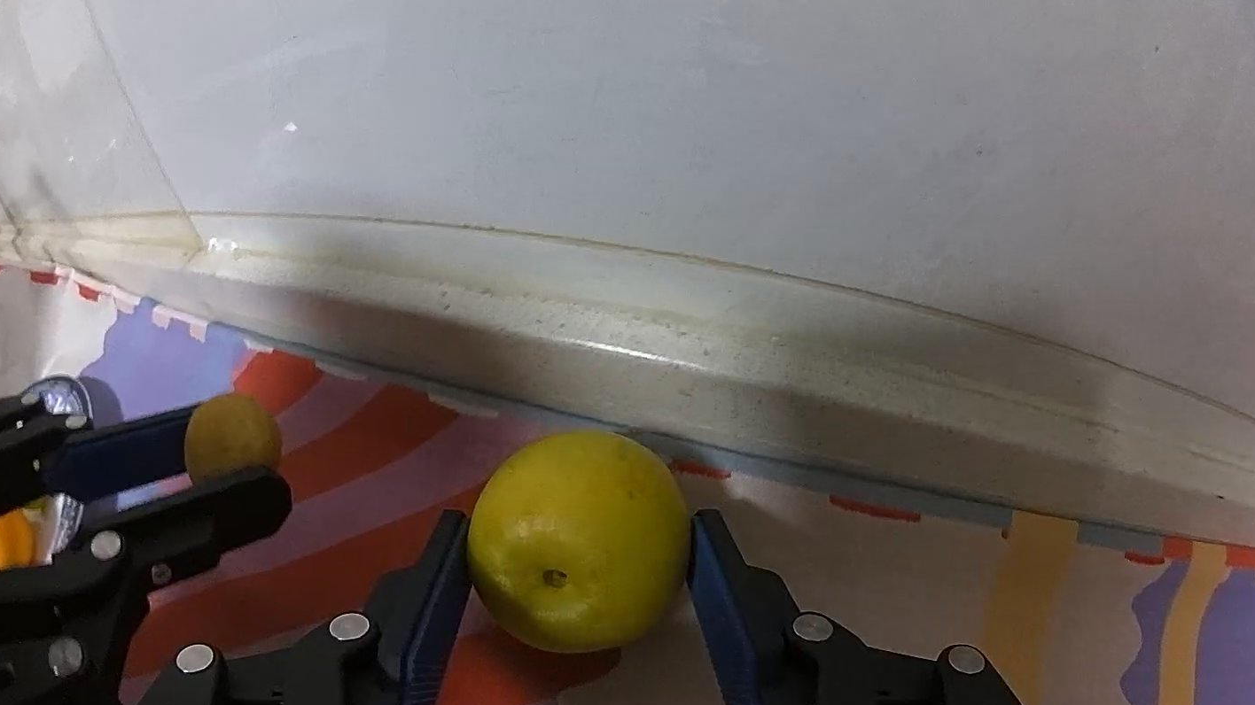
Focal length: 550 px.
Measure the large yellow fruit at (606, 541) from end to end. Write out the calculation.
Physical span ~ 4.4 cm
Opposite edges: (468, 541), (688, 541)
Apparent span = 688 - 468 = 220 px
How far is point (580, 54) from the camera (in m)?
0.089
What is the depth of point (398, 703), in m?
0.064
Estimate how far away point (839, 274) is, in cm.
10.5
